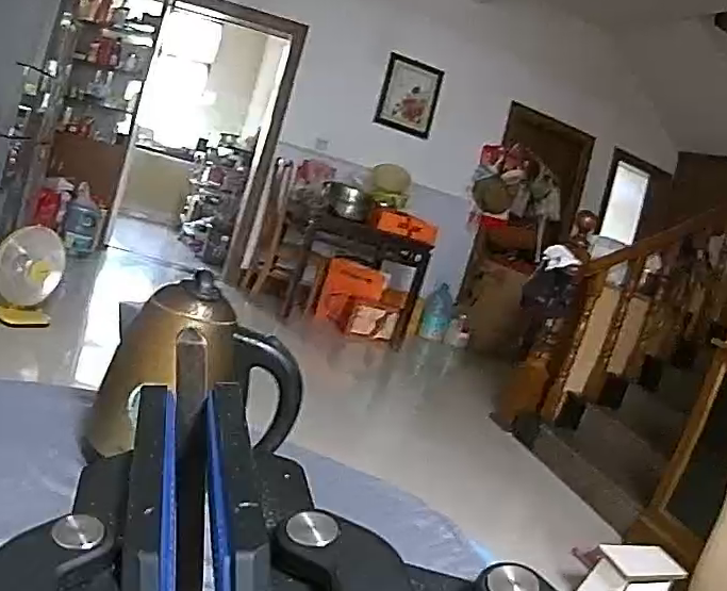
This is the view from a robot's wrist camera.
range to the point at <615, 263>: 3.36 metres
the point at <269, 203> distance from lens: 4.83 metres
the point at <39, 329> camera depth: 2.55 metres
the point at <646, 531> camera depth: 2.28 metres
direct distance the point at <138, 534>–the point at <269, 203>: 4.86 metres
